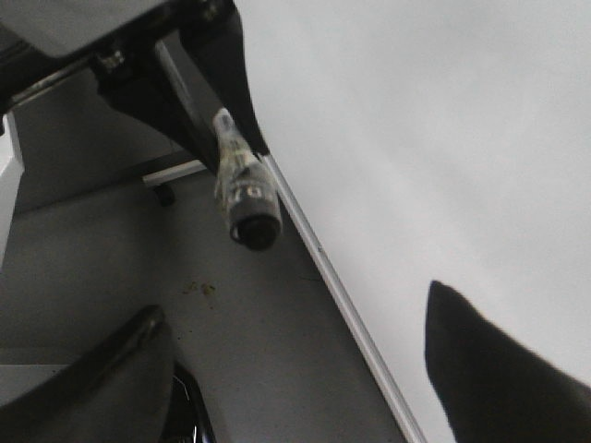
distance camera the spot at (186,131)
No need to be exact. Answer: 200 mm.
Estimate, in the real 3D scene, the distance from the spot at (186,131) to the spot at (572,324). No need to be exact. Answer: 260 mm.
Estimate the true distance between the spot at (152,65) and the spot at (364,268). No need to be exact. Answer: 282 mm.
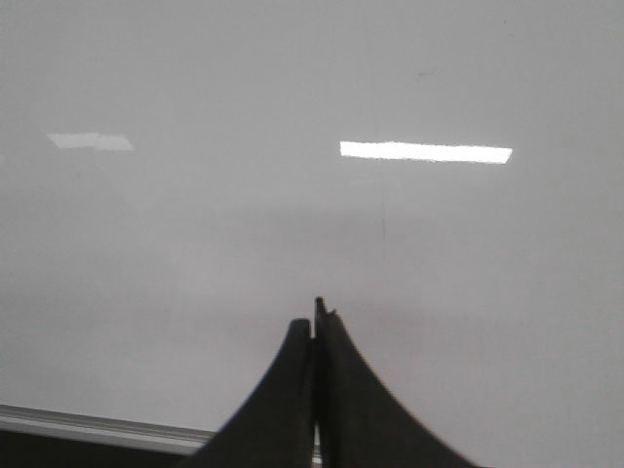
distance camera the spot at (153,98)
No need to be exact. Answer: 325 mm.
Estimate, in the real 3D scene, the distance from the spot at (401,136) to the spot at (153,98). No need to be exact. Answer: 166 mm.
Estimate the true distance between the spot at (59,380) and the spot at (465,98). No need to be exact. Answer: 335 mm.
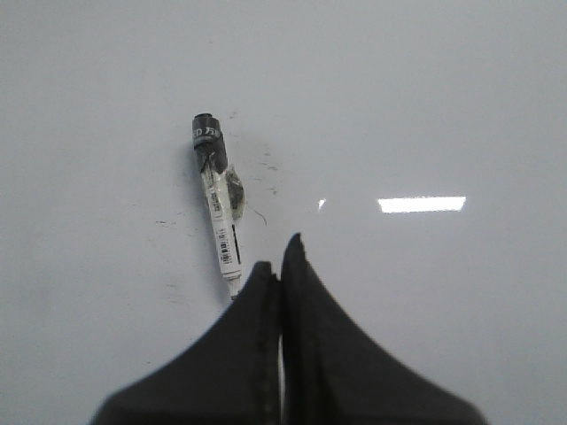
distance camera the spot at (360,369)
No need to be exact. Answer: 70 mm.
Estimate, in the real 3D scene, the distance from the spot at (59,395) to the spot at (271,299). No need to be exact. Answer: 275 mm.
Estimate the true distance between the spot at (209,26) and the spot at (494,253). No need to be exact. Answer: 277 mm.
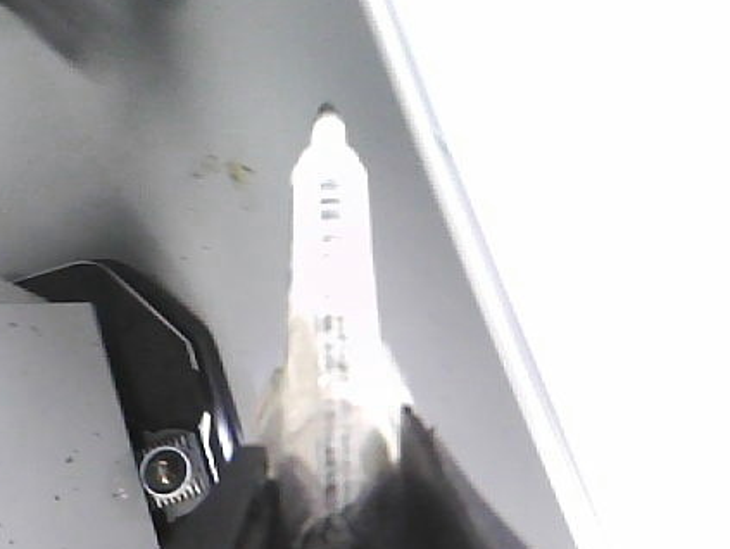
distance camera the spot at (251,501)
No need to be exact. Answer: 95 mm.
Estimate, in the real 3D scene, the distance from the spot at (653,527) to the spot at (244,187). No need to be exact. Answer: 824 mm.
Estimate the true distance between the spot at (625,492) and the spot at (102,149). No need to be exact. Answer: 907 mm.
